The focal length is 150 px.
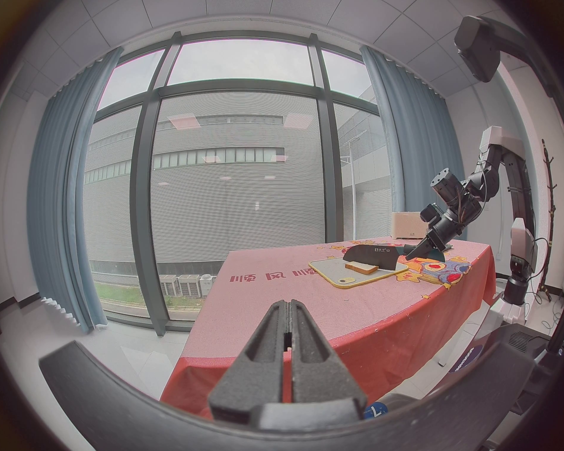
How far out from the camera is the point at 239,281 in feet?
1.190

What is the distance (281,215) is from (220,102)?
1.062 metres

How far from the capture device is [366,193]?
1301mm

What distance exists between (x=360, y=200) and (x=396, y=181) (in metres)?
0.361

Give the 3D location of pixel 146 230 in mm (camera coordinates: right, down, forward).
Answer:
(-989, 41, 911)

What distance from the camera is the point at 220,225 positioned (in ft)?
3.588

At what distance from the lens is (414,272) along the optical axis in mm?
328

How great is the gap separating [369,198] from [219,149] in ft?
4.430

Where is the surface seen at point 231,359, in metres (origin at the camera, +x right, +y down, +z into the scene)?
(-0.060, 0.158, 0.141)

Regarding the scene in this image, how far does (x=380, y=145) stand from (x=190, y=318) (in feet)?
7.909

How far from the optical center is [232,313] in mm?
236

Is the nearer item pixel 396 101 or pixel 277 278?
pixel 277 278

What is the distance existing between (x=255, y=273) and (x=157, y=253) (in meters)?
1.082

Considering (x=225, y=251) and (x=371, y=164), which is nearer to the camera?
(x=225, y=251)

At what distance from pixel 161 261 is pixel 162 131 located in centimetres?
104.1

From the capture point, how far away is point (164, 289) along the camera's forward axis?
103.6 centimetres

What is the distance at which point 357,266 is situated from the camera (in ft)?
1.292

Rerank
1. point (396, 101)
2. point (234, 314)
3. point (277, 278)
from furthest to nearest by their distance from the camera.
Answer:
point (396, 101) > point (277, 278) > point (234, 314)

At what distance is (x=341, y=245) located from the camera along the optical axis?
0.732m

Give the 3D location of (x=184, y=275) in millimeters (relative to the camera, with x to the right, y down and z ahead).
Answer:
(-767, 391, 1064)

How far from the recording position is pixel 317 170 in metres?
1.210

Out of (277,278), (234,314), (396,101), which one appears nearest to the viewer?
(234,314)
